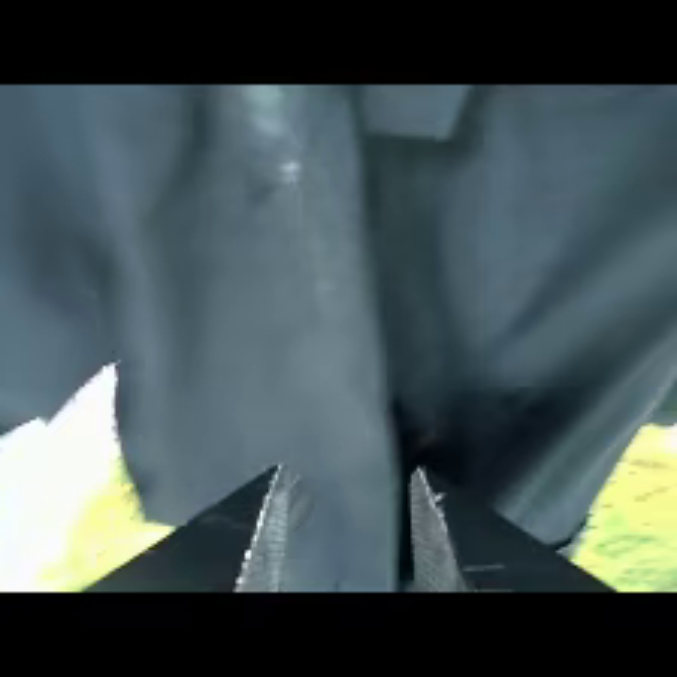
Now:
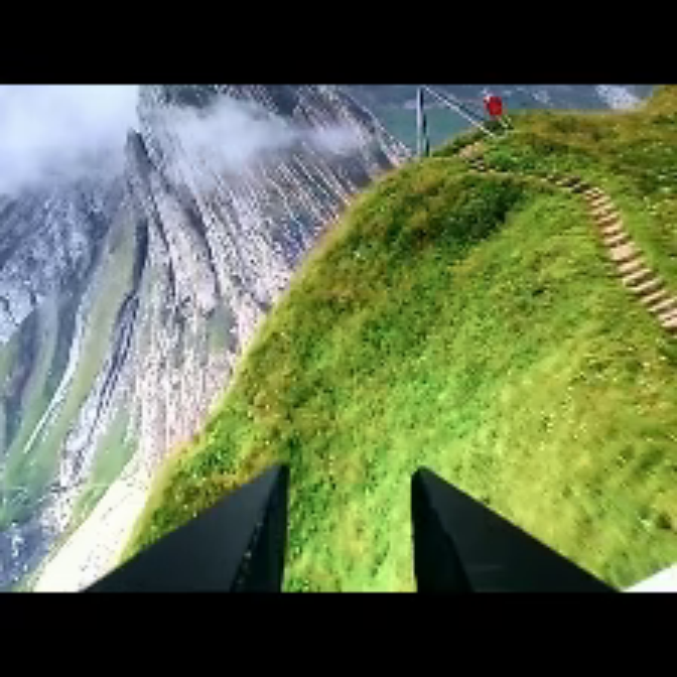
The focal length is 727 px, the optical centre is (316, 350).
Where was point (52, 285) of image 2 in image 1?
out of view
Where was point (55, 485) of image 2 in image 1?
out of view
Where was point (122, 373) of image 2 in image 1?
out of view
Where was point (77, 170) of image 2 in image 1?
out of view
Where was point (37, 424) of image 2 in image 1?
out of view
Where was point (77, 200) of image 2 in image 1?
out of view
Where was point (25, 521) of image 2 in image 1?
out of view
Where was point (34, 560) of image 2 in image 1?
out of view
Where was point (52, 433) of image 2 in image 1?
out of view
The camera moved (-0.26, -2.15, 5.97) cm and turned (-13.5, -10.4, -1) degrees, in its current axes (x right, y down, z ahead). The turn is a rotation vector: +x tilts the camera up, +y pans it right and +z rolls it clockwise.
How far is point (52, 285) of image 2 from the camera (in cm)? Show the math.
Same point in image 1: out of view, so can't triangulate
Estimated depth ≈ 58.9 cm
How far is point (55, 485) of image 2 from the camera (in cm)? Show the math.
Same point in image 1: out of view, so can't triangulate
Estimated depth ≈ 49.8 cm
